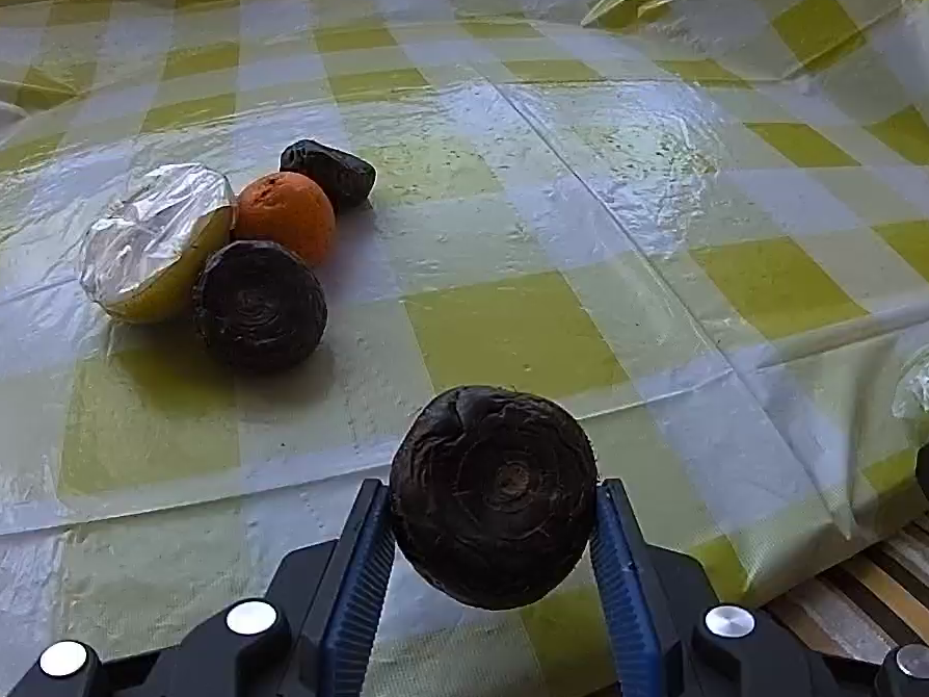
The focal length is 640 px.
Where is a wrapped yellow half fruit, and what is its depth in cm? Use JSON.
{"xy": [157, 255], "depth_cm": 17.1}
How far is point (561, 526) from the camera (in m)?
0.112
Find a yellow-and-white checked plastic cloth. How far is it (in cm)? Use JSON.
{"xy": [594, 152], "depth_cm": 29.7}
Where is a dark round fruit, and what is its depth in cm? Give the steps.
Position in the image: (493, 496)
Opposite edges: (481, 608), (502, 387)
Apparent size = √((502 - 481)² + (608 - 387)²) = 222 px
Actual size ≈ 4.2 cm
Depth = focal length · actual size / apparent size = 640 · 4.2 / 222 = 12.1 cm
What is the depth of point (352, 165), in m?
0.233
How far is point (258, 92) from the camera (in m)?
0.344
